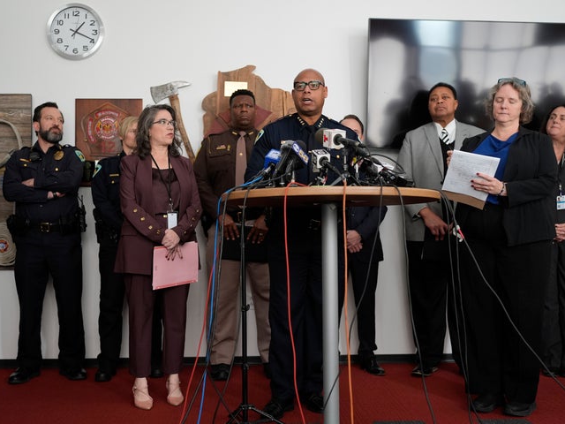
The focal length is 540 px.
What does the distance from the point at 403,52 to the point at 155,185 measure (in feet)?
6.75

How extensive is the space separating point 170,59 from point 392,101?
1.63 meters

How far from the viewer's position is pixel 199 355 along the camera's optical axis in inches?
150

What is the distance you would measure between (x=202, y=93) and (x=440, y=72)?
1736mm

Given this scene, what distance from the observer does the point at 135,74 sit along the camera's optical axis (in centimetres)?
392

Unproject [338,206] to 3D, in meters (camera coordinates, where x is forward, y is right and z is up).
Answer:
(2.09, 0.22, 0.02)

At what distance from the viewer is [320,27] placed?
3953 millimetres

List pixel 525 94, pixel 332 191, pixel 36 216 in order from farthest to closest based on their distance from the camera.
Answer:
pixel 36 216 → pixel 525 94 → pixel 332 191

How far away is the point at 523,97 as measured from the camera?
2.63 m

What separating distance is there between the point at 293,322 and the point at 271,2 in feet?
8.17

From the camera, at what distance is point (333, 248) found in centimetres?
206

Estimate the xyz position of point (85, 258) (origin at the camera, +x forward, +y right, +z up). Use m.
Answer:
(3.92, -1.42, -0.33)

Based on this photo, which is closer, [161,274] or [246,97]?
[161,274]

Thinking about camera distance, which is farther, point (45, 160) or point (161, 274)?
point (45, 160)

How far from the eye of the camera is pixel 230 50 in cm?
393

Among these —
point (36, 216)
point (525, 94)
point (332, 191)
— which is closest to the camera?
point (332, 191)

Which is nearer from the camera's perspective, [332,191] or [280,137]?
[332,191]

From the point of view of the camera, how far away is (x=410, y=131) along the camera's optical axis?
3.84 metres

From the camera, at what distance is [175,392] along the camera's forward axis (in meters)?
2.90

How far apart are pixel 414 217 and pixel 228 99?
1556 mm

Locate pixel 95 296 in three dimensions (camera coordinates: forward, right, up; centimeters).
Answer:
(390, -134, -61)

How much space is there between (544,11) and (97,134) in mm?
3434

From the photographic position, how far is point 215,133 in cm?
374
